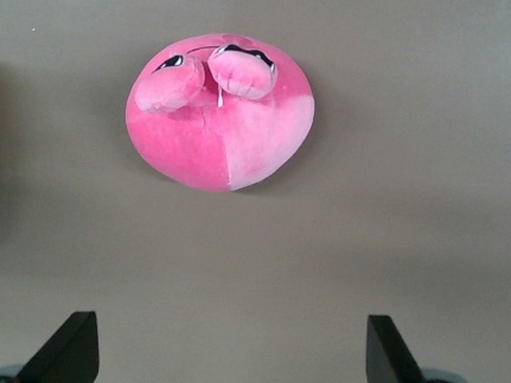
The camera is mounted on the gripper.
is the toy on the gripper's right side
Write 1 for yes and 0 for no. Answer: 0
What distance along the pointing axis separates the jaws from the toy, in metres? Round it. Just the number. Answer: 0.24
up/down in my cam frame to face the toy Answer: up
